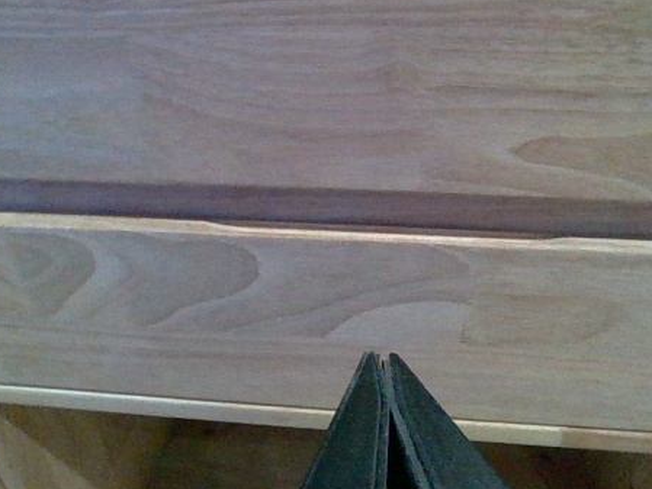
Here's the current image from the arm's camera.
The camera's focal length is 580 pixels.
### Please report how much more distance separates the camera from pixel 492,31 than from pixel 416,469.
around 0.164 m

### Need depth of pixel 437,234 from the camera.
around 0.301 m

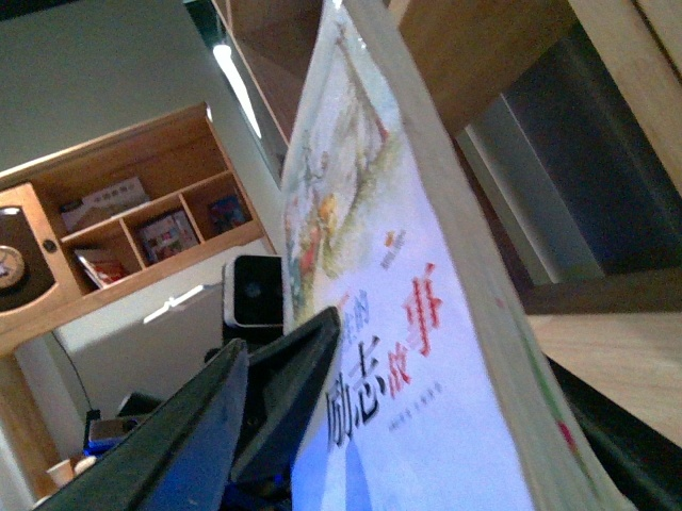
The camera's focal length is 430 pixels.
### Please report how much more distance separates the camera from pixel 289,339 than from pixel 375,342.
around 0.046 m

### Need depth of pixel 536,267 from the camera.
around 0.764 m

